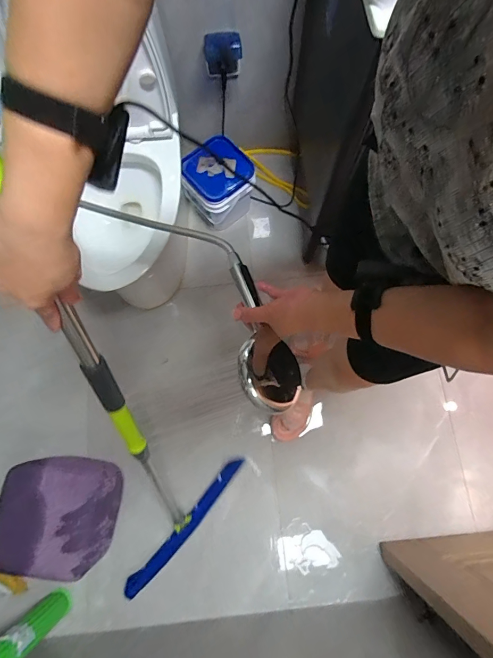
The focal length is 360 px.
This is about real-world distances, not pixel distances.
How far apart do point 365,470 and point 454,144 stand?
3.959ft

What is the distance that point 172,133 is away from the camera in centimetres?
110.5

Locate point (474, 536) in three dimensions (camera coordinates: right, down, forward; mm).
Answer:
(698, 635, 1088)

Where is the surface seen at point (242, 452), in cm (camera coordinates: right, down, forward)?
(-1.4, 42.5, 123.2)

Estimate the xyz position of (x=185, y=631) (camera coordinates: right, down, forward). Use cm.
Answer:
(-17.7, 87.8, 103.9)

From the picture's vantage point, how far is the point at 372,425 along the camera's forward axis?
126.6cm

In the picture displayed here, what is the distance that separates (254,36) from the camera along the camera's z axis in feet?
3.71

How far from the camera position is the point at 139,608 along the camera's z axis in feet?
3.53

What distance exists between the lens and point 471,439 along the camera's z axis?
3.971 ft

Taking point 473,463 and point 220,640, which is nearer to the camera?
point 220,640

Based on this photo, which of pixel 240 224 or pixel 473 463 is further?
pixel 240 224

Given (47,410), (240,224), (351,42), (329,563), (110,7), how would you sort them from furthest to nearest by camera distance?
(240,224), (47,410), (329,563), (351,42), (110,7)

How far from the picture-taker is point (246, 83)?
125.7 centimetres

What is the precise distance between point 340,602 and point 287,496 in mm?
330

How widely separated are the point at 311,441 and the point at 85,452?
79.9 centimetres

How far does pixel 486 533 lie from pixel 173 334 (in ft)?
3.98

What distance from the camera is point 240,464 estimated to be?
121.8cm

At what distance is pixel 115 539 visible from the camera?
1147 millimetres

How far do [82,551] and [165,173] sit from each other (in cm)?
110.9

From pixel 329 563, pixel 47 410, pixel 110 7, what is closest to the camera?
pixel 110 7

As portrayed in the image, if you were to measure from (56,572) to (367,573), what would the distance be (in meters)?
0.90

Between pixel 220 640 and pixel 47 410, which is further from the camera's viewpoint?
pixel 47 410

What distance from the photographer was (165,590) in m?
1.08
